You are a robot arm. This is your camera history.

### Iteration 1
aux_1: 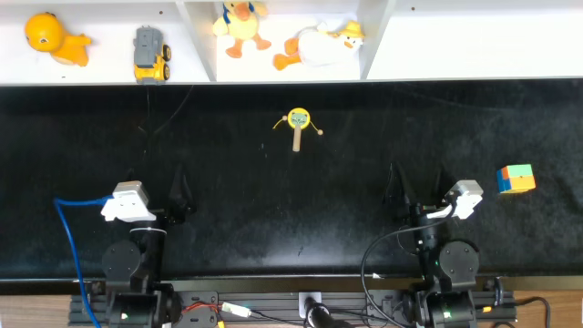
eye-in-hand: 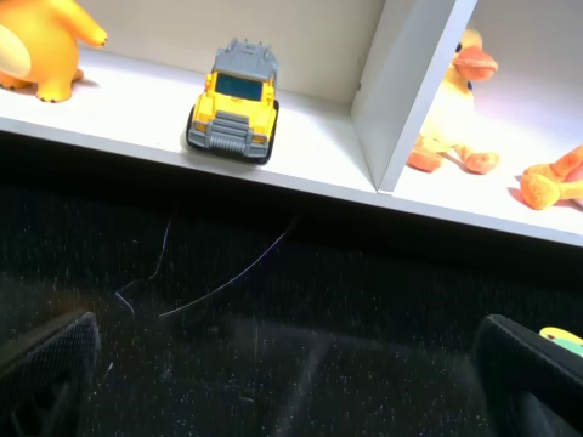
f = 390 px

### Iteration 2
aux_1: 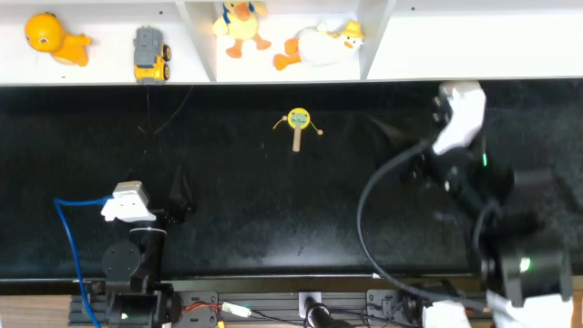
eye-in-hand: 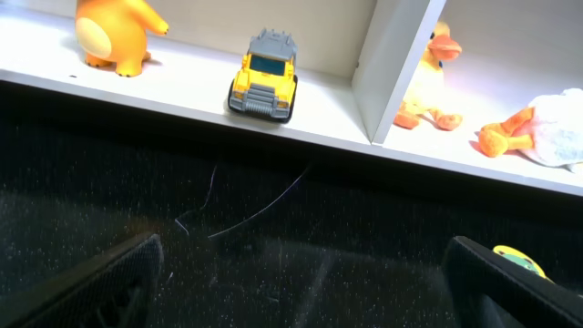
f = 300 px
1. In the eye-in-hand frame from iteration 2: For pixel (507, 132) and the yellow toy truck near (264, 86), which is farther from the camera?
Pixel (507, 132)
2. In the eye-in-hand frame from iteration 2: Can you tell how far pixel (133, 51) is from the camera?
30.4 centimeters
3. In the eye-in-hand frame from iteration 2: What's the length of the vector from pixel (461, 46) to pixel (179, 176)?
40.1 centimeters
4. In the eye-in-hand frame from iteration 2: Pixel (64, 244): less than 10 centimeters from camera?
No
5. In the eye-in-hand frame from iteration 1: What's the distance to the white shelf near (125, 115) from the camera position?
31.0 centimeters
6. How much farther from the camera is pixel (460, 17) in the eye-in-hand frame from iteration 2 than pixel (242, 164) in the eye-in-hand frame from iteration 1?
8.3 centimeters
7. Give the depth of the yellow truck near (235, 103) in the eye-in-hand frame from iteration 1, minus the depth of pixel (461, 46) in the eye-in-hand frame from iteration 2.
-12.7 centimeters
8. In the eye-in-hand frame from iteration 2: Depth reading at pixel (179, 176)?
34.5 centimeters
